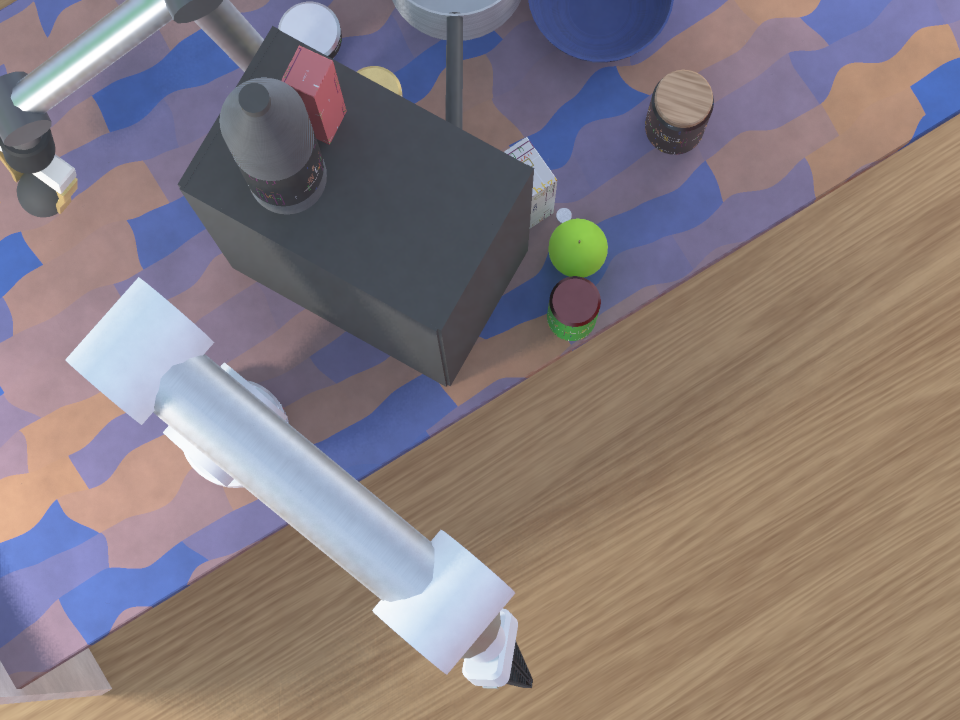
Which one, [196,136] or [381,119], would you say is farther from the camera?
[196,136]

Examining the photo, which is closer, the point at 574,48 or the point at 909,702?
the point at 574,48

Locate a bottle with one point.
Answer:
[274,145]

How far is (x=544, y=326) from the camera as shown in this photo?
2633 mm

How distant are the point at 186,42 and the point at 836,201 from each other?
117.3cm

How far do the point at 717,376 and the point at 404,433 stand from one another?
31.72 inches

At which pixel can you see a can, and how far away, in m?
(573, 308), 2.512 m

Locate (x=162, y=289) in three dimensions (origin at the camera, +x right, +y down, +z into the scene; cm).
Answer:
(-42.7, -9.5, 264.5)

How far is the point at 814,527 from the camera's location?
320.8cm

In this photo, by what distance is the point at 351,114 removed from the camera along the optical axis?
7.268 feet

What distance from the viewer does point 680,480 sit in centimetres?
322.1

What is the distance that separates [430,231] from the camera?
2.19m

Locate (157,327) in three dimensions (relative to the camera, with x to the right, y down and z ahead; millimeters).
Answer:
(-337, -34, 2056)

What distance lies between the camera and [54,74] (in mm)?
2222

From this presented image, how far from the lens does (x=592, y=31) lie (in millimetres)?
2690

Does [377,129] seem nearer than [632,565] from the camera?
Yes

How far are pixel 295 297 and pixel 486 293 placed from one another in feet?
0.96

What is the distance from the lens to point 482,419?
10.627 feet

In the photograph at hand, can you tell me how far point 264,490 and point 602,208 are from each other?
0.76 meters
